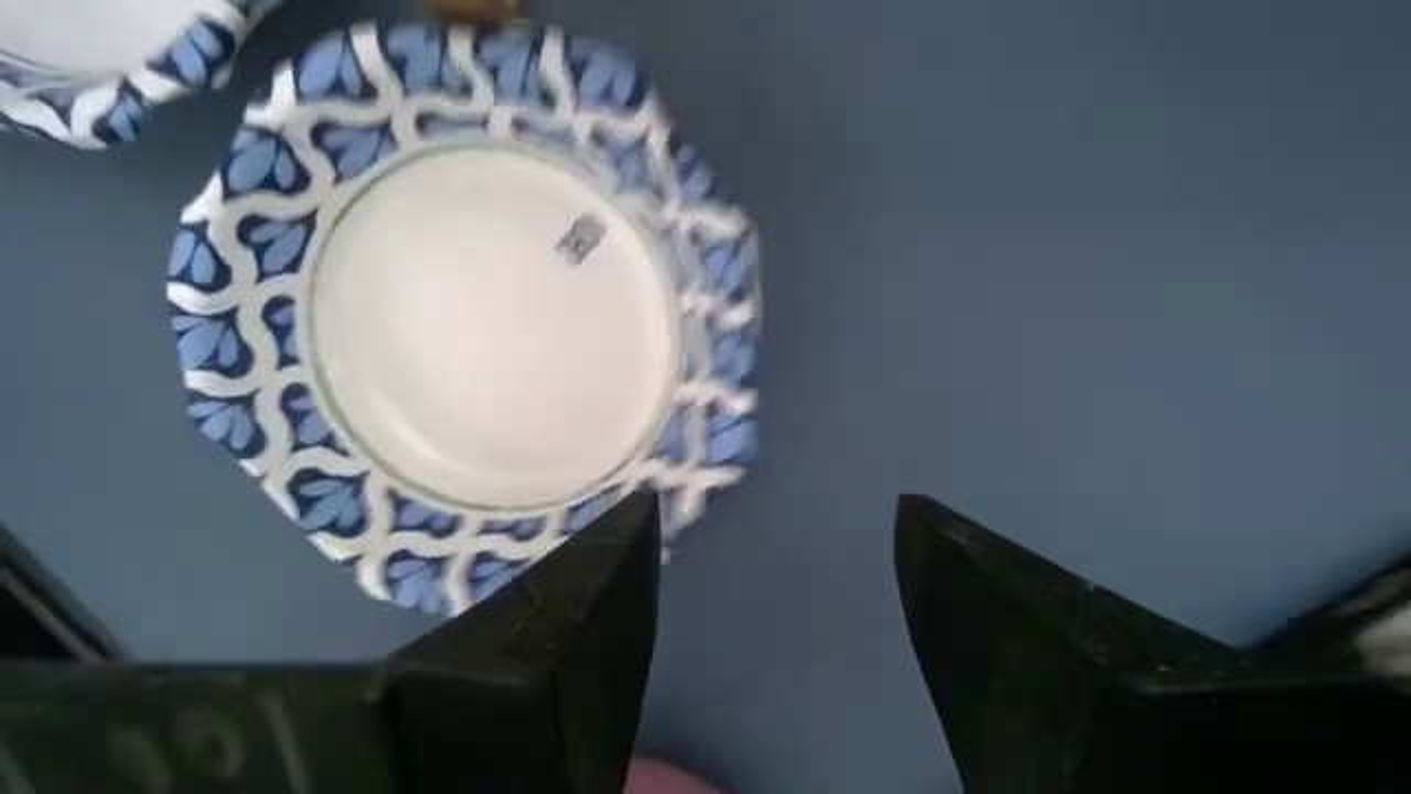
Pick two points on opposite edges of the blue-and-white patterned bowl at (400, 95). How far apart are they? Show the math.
Physical span ≈ 17.4 cm
Edges: (247, 471), (691, 145)
Span in pixels = √((691 − 247)² + (471 − 145)²) = 551 px
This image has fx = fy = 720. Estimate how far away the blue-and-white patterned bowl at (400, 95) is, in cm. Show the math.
Distance from the camera = focal length × physical span / span in pixels = 720 × 17.4 / 551 = 22.7 cm
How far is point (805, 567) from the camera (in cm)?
27.0
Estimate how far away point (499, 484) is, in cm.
25.2
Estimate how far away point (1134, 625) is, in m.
0.065
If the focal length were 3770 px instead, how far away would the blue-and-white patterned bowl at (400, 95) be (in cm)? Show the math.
Distance from the camera = focal length × physical span / span in pixels = 3770 × 17.4 / 551 = 119.1 cm
